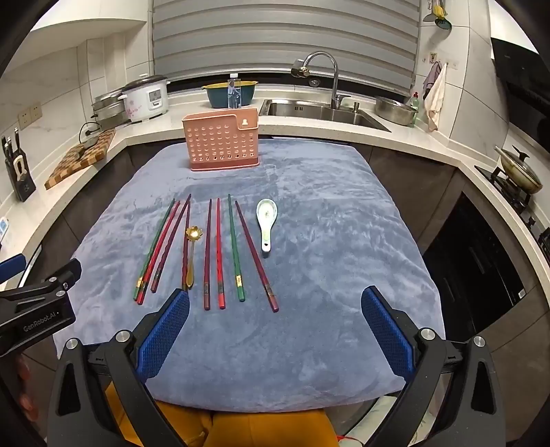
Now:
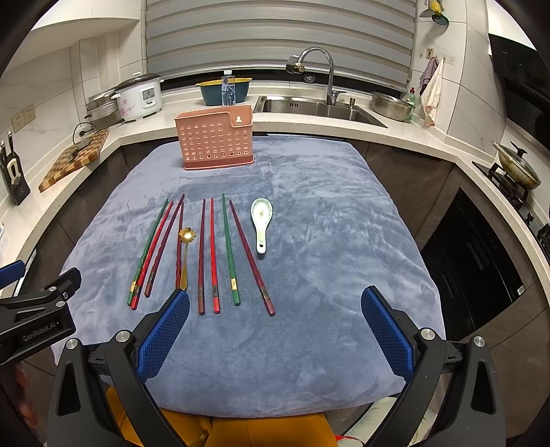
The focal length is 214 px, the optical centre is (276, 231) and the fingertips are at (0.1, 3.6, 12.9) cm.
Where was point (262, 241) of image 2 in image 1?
[267, 240]
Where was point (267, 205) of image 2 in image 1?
[272, 206]
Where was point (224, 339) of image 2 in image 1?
[228, 334]
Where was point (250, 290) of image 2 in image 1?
[254, 287]
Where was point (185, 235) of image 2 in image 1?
[192, 234]
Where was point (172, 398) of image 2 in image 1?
[175, 391]
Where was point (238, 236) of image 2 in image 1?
[244, 235]
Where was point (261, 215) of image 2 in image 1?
[266, 215]
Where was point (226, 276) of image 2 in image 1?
[231, 274]
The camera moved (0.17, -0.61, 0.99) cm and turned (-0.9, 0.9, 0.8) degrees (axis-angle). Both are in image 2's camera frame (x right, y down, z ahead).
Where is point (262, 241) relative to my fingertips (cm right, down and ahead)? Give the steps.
Match in image 1: (267, 240)
Lens distortion: small
With the camera's turn undone = (267, 240) rotated by (0.9, -0.9, -0.8) degrees = (264, 237)
Disparity in y = 237 − 241 = -4 px, too small to triangulate
Estimated depth ≈ 32.3 cm
Right of the camera = (x − centre x) × depth / focal length = (262 − 276) × 32.3 / 214 = -2.1 cm
Down from the camera = (y − centre y) × depth / focal length = (241 − 231) × 32.3 / 214 = 1.5 cm
From the fingertips = (right, down, depth) − fingertips = (-2.1, 1.5, 32.3) − (0.1, 3.6, 12.9) = (-2.2, -2.1, 19.4) cm
Between the fingers? no
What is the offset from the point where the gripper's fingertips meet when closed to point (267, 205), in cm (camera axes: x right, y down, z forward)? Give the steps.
Match in image 1: (272, 206)
Lens distortion: small
With the camera's turn undone = (272, 206) rotated by (0.9, -0.9, -0.8) degrees = (268, 203)
Disparity in y = 203 − 205 = -2 px, too small to triangulate
Estimated depth ≈ 38.2 cm
Right of the camera ≈ -1.5 cm
Down from the camera ≈ -4.5 cm
From the fingertips = (right, down, depth) − fingertips = (-1.5, -4.5, 38.2) − (0.1, 3.6, 12.9) = (-1.6, -8.1, 25.3) cm
Between the fingers? no
